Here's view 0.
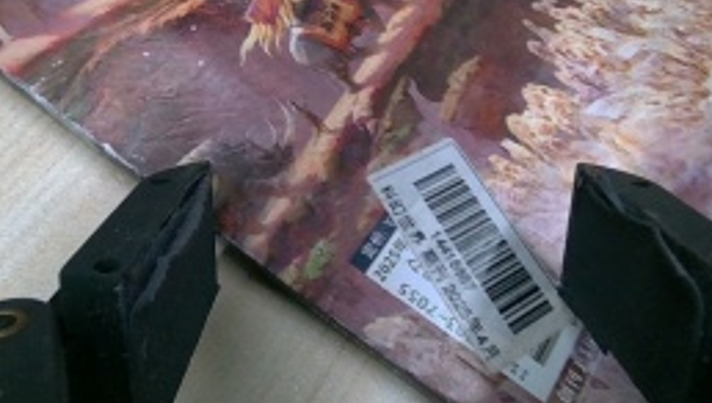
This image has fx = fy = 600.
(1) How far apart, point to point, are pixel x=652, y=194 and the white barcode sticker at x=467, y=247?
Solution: 3.5 cm.
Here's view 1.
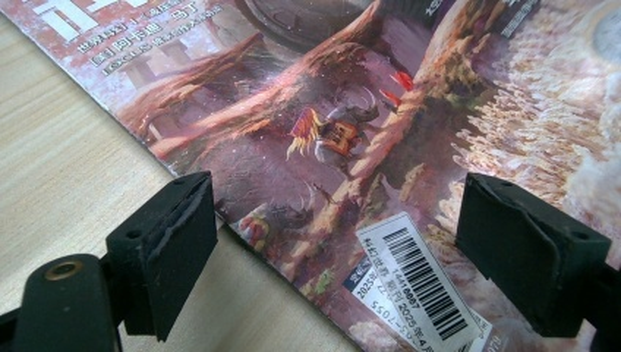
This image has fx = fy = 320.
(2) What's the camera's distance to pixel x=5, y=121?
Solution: 11.9 cm.
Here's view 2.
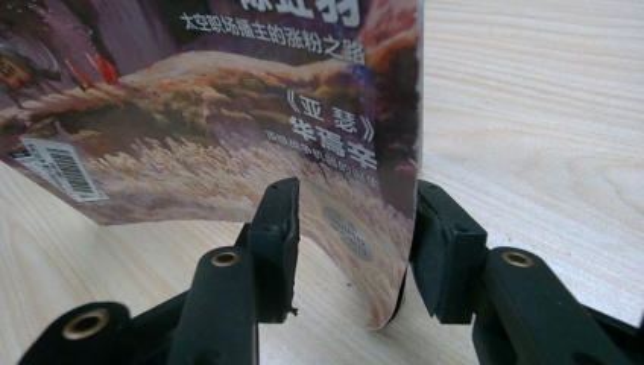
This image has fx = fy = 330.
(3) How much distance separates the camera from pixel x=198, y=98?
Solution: 9.1 cm.
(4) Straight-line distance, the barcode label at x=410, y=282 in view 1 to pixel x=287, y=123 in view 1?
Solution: 6.8 cm.
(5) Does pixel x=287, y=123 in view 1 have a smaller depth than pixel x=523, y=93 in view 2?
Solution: Yes.
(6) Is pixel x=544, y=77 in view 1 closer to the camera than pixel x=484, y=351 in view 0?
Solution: No.
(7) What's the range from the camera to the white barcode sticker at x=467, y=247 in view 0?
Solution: 10.9 cm.
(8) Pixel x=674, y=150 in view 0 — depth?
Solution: 12.2 cm.
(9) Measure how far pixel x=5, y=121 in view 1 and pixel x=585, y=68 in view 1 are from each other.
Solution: 24.2 cm.
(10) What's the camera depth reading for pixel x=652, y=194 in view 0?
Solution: 8.3 cm.
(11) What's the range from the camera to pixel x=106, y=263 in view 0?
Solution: 6.7 cm.
